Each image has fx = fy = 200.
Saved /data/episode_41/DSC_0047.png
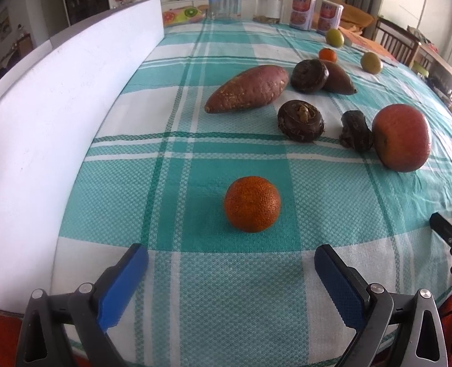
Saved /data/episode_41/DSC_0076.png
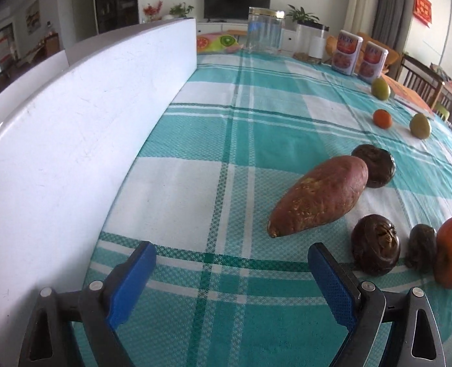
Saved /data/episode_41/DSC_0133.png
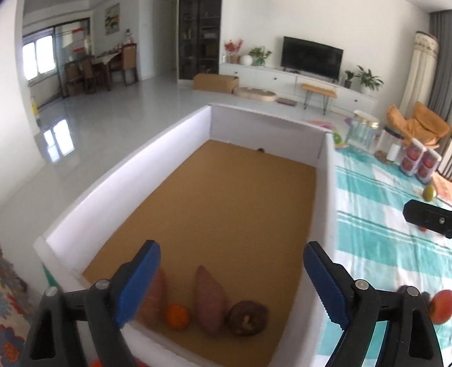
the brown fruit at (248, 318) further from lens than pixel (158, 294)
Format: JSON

{"value": false}

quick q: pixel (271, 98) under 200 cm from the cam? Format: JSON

{"value": false}

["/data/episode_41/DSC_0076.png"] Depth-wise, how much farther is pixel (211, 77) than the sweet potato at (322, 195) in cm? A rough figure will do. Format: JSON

{"value_cm": 18}

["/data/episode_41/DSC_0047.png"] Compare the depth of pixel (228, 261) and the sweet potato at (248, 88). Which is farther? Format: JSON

{"value": "sweet potato at (248, 88)"}

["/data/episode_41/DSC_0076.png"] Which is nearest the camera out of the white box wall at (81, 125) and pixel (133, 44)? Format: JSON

{"value": "white box wall at (81, 125)"}

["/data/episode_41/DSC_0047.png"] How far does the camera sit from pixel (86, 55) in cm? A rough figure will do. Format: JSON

{"value_cm": 12}

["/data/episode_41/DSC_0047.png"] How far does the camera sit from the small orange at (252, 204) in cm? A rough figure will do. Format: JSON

{"value_cm": 10}

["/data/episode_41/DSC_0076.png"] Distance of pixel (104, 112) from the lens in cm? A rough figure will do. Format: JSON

{"value_cm": 11}

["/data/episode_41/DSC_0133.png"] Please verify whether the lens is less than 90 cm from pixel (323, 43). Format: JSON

{"value": false}

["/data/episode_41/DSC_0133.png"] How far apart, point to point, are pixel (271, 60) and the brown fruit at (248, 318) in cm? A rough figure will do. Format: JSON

{"value_cm": 314}

